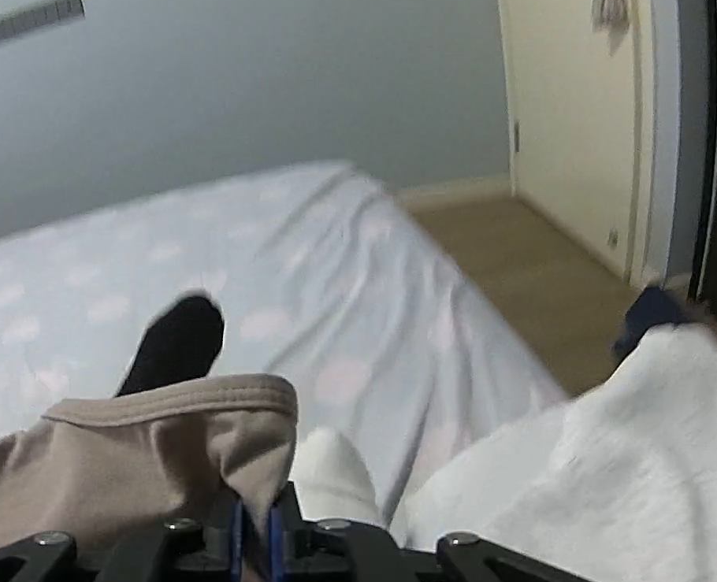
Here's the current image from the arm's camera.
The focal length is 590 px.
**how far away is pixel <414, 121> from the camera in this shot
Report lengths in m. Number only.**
1.90

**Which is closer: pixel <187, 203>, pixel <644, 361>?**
pixel <644, 361>

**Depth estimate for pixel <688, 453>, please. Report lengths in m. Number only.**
0.24

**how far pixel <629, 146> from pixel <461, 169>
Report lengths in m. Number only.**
0.69

